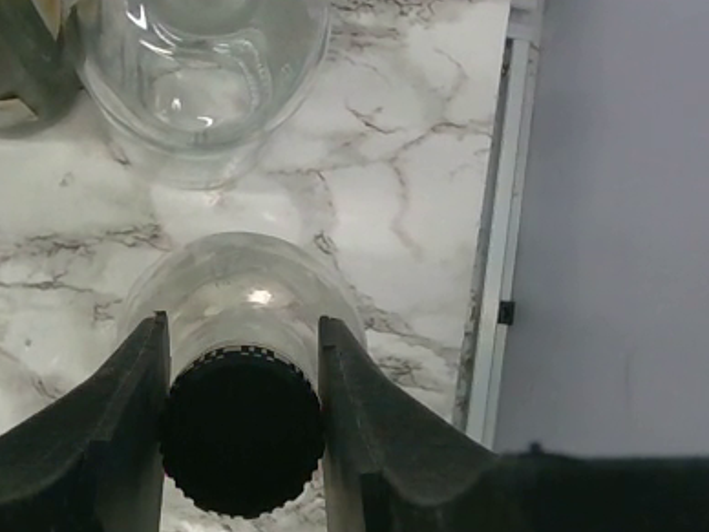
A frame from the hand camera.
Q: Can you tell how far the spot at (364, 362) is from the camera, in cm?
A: About 12cm from the camera.
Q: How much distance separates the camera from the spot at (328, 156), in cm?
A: Maybe 38cm.
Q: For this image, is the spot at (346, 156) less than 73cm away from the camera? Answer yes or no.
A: yes
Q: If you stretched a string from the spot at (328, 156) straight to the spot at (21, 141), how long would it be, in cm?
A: I'd say 16cm.
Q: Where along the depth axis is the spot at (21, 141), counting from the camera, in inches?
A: Somewhere near 14in.
